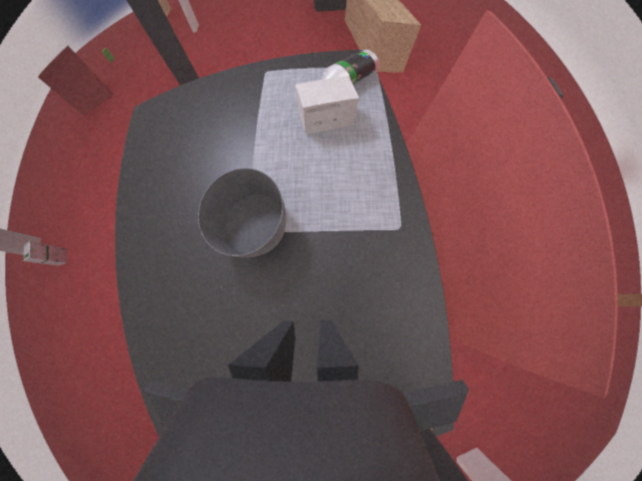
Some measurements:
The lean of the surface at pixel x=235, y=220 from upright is 90 degrees.
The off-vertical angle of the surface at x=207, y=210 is 3 degrees.
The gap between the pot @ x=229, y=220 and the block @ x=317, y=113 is 148 mm.
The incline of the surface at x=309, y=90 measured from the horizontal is 0 degrees.
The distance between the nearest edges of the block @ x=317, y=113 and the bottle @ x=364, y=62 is 17 mm.
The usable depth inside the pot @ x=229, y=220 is 97 mm.
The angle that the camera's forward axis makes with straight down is 9 degrees.
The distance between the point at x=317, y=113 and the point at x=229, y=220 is 270 mm.
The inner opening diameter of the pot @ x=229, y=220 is 140 mm.
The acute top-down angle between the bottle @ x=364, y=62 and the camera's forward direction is 47 degrees.
